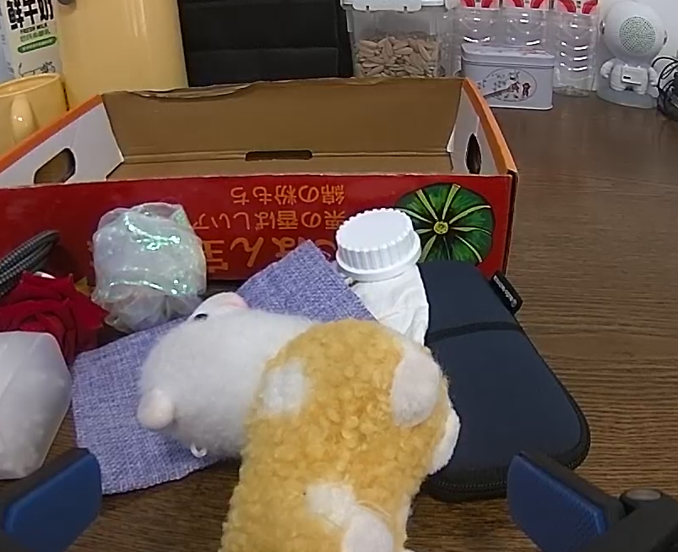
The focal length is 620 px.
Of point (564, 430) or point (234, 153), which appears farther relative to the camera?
point (234, 153)

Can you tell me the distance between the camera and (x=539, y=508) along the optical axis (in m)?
0.12

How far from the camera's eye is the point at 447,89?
0.51 metres

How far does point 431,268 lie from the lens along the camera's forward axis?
30.0 cm

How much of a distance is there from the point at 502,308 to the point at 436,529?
11.2cm

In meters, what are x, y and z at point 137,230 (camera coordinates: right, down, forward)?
(-0.099, -0.023, 0.298)

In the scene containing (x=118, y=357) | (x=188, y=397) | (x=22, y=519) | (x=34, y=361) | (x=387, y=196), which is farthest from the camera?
(x=387, y=196)

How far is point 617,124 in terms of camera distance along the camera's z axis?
0.63m

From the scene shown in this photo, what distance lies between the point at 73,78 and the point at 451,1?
42.1 centimetres

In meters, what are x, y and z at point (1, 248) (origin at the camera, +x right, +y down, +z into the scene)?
(-0.209, -0.019, 0.350)

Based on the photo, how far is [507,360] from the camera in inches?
9.73

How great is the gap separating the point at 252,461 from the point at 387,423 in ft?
0.14

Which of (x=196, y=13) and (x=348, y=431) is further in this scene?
(x=196, y=13)

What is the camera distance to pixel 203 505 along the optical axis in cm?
22.1

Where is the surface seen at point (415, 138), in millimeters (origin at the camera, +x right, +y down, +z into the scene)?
(67, -120, 535)

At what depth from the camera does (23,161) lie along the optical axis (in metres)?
0.40

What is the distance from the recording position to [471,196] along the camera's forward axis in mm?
322

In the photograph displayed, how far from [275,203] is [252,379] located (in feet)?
0.48

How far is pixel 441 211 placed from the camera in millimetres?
327

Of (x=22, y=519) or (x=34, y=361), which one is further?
(x=34, y=361)

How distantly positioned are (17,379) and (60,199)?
13.2 centimetres

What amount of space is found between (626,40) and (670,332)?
51.6 centimetres

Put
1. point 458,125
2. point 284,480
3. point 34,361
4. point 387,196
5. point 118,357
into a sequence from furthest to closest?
point 458,125, point 387,196, point 118,357, point 34,361, point 284,480
